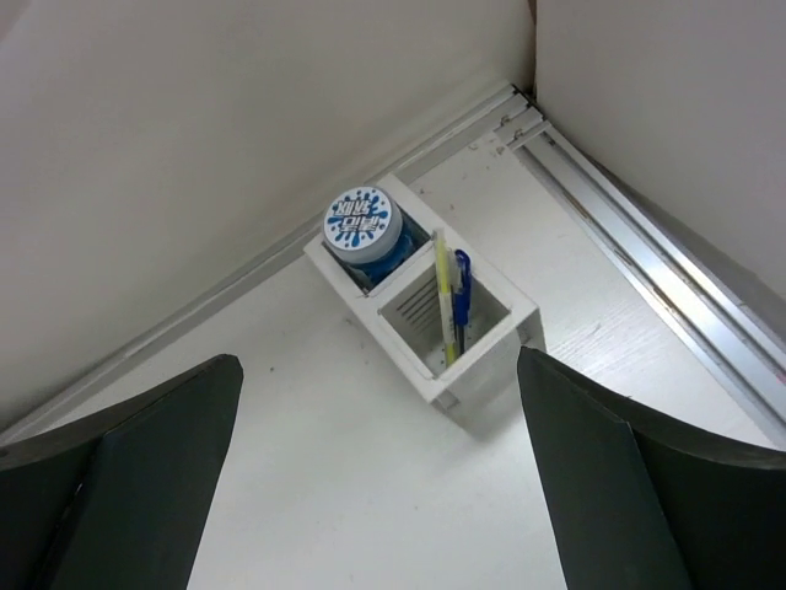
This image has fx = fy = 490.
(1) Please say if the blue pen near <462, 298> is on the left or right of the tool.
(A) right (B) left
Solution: A
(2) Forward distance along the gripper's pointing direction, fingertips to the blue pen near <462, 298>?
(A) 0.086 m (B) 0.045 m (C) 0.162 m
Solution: C
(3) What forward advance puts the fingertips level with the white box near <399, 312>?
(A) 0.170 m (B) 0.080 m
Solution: A
